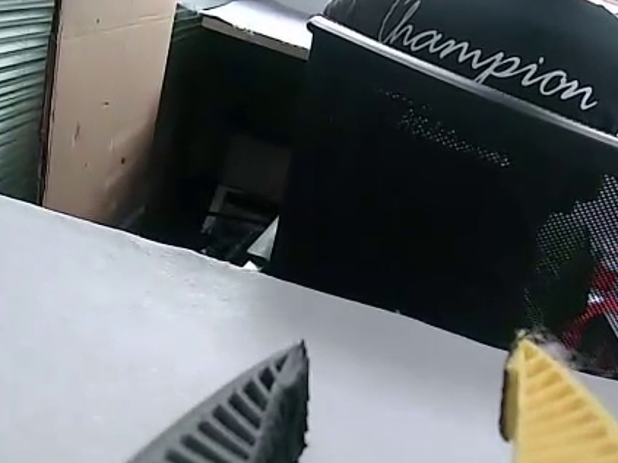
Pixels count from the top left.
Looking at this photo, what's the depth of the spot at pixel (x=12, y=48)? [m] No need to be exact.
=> I'd estimate 0.92m.
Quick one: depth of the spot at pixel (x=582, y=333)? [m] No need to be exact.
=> Its depth is about 0.60m.
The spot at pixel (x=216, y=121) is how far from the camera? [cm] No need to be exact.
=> The camera is 209cm from the spot at pixel (x=216, y=121).
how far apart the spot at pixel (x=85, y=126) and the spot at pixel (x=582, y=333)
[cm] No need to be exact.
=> They're about 88cm apart.
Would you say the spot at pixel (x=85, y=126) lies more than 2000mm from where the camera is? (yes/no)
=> No.
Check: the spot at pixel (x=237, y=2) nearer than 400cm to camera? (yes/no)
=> Yes.
